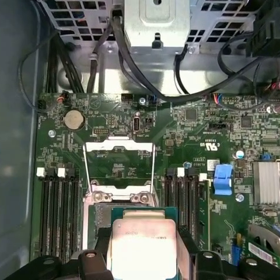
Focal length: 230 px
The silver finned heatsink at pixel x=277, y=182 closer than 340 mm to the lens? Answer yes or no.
Yes.
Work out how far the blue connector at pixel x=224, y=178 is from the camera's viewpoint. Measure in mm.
237 mm.
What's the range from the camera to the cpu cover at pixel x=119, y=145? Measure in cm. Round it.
Its depth is about 24 cm.
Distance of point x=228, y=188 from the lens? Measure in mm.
The depth is 233 mm.
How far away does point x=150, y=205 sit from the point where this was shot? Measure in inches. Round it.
The camera is 9 in from point x=150, y=205.
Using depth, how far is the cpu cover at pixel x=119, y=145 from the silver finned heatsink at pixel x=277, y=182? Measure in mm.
161 mm or so.
